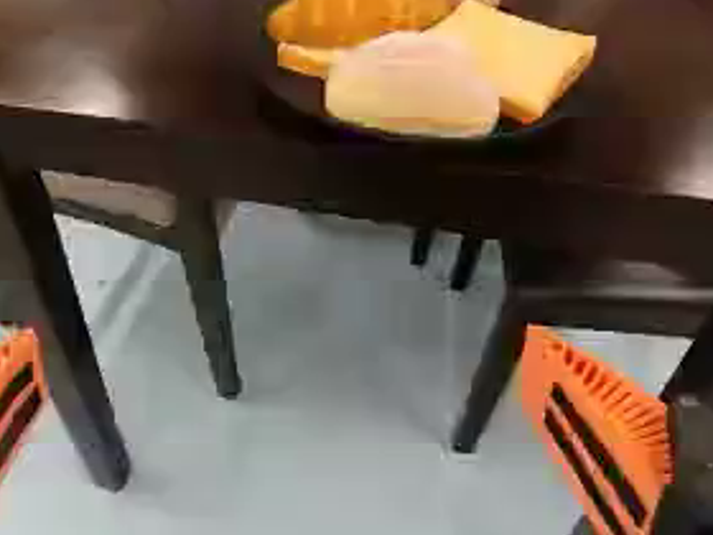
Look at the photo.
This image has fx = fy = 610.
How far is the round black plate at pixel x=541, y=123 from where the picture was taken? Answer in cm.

41.0cm

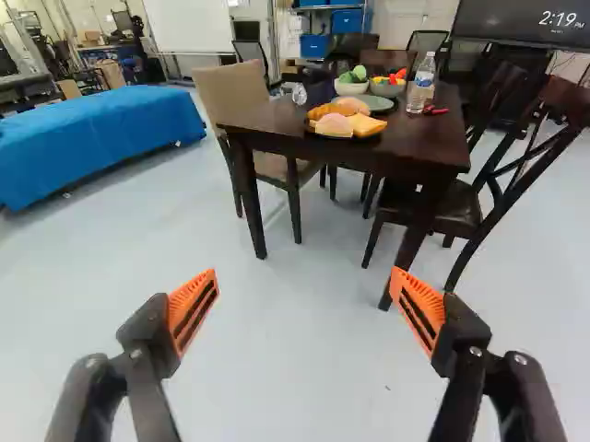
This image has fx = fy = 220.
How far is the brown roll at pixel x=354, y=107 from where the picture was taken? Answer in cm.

69.6cm

